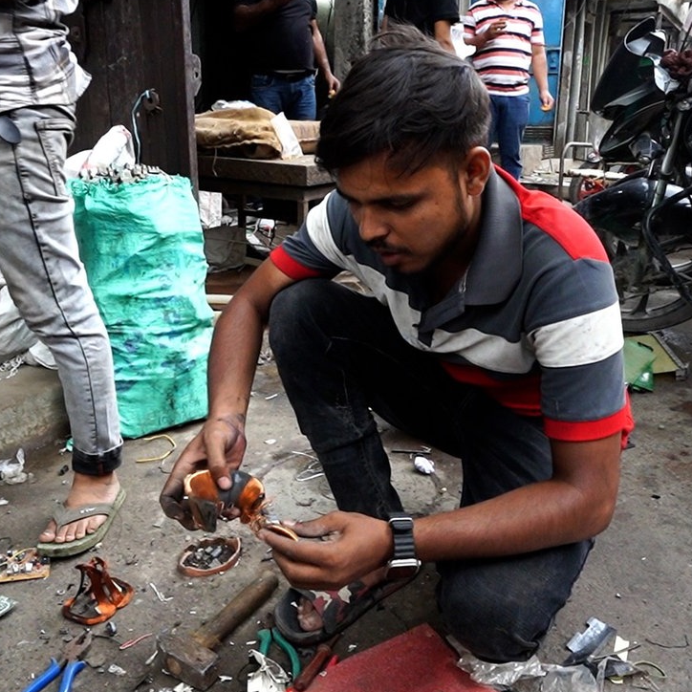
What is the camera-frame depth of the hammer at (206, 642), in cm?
167.0
